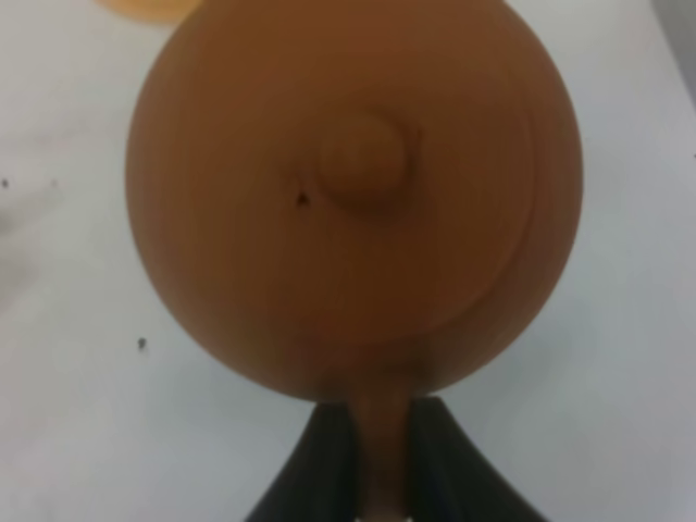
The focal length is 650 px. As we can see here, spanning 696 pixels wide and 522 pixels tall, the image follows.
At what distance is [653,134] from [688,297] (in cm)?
8.0

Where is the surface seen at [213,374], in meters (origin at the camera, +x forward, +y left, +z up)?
(0.250, 0.050, -0.042)

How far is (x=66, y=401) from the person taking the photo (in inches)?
9.22

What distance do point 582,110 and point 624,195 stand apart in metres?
0.044

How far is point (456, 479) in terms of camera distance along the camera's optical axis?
0.287ft

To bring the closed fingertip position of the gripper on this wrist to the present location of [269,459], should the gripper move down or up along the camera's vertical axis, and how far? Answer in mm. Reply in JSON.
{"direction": "down", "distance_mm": 45}

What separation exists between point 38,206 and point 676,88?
0.962 feet

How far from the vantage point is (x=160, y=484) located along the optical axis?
0.243 m

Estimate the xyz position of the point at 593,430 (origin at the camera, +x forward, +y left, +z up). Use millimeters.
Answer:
(302, -113, -75)

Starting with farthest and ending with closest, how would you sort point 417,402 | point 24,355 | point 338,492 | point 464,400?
point 464,400
point 24,355
point 417,402
point 338,492

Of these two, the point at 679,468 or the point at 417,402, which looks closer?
the point at 417,402

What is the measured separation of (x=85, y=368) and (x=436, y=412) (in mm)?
166

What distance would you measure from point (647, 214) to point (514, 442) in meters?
0.125

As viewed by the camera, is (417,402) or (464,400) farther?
(464,400)

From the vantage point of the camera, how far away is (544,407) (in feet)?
0.962

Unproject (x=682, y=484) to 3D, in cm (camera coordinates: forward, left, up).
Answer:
(31.9, -16.2, -10.6)

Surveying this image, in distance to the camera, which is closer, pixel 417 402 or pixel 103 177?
pixel 417 402

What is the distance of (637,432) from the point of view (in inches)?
12.20

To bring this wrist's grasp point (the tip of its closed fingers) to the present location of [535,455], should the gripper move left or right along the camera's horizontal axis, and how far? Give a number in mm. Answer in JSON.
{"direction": "right", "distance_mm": 79}

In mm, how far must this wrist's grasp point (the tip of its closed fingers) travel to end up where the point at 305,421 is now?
145

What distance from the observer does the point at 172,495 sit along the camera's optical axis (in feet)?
0.803

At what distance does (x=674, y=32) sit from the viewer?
32.5 cm

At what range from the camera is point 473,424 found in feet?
0.924

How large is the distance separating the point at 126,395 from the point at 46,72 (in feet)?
0.386

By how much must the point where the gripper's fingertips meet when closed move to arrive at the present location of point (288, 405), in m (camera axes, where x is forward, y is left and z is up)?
(0.139, 0.027, -0.024)

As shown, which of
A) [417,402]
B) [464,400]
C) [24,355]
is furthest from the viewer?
[464,400]

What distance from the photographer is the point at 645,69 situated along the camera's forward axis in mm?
319
